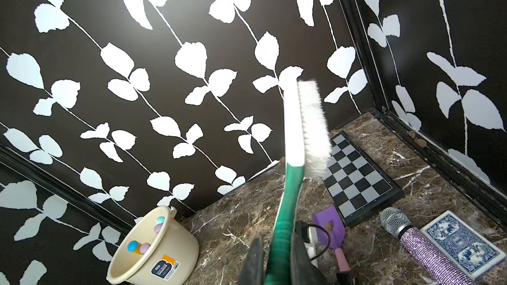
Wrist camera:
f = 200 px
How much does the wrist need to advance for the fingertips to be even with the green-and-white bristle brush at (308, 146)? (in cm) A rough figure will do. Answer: 4 cm ahead.
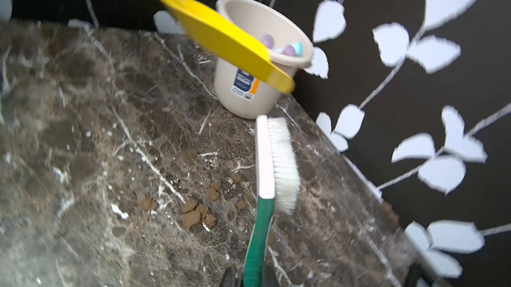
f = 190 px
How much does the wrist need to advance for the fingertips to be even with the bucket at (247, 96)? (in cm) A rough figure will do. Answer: 39 cm ahead.
